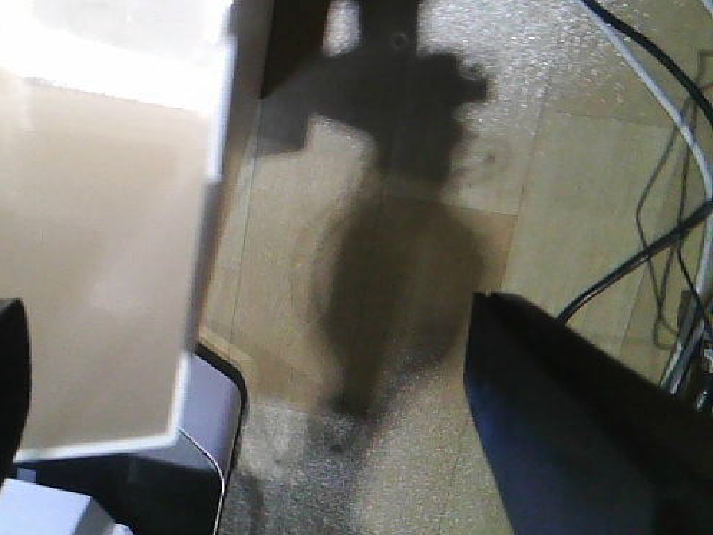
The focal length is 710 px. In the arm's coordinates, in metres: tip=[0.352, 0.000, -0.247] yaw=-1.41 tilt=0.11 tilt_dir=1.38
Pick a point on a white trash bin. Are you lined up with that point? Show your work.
White trash bin: at (40, 224)
Spot straight below the gripper: (315, 11)
Gap right in the picture ≈ -0.135 m
Gap up in the picture ≈ -0.083 m
Picture right, in the arm's axes = (cos(yaw), sin(yaw)) = (cos(-1.41), sin(-1.41)) = (0.160, -0.987)
Picture up, in the arm's axes = (-sin(yaw), cos(yaw)) = (0.987, 0.160)
Move = gap right * picture right + gap up * picture up = -0.135 * (0.160, -0.987) + (-0.083) * (0.987, 0.160) = (-0.104, 0.120) m
New position = tip + move = (0.352, 0.000) + (-0.104, 0.120) = (0.248, 0.120) m
Distance to move = sqrt((-0.104)^2 + 0.120^2) = 0.159 m
Lined up (within 0.02 m)? 0.159 >= 0.02, so no
